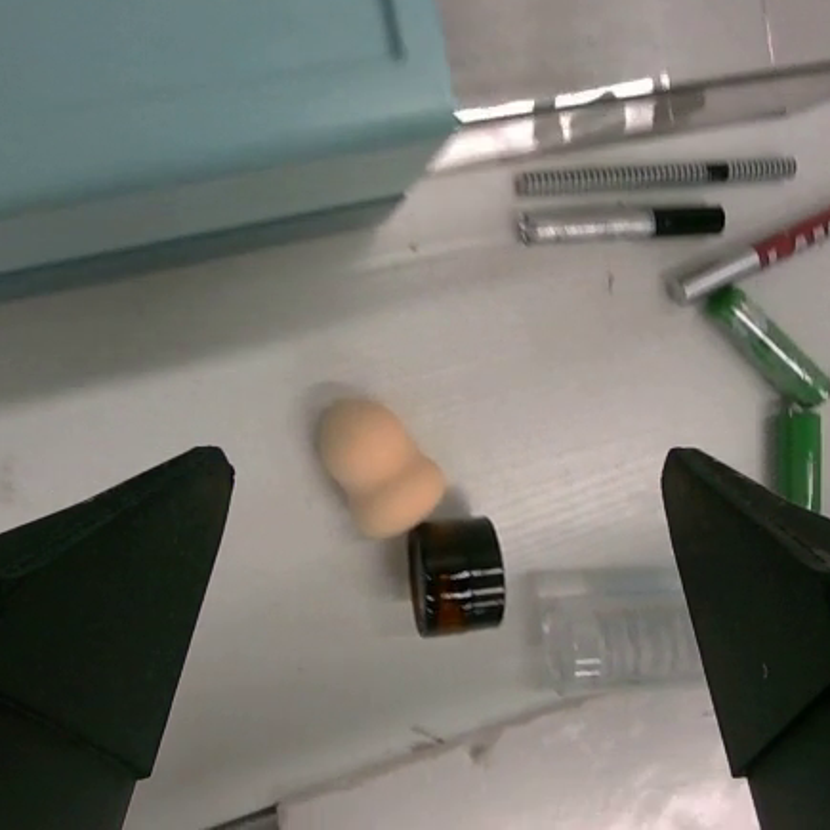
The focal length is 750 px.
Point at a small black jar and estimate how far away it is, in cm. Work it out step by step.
Position in the image: (456, 575)
Opposite edges: (453, 515), (459, 633)
Size in the image = sqrt((459 - 453)^2 + (633 - 515)^2) = 118 px
True size: about 4.5 cm
Depth = focal length * true size / size in the image = 750 * 4.5 / 118 = 28.6 cm
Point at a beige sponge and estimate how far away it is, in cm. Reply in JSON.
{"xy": [373, 470], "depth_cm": 28.4}
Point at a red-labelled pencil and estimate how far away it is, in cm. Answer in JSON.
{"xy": [790, 239], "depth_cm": 33.4}
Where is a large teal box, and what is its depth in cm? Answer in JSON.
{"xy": [138, 67], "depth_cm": 13.6}
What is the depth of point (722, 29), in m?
0.33
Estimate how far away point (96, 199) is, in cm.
14.0
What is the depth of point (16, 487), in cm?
28.4
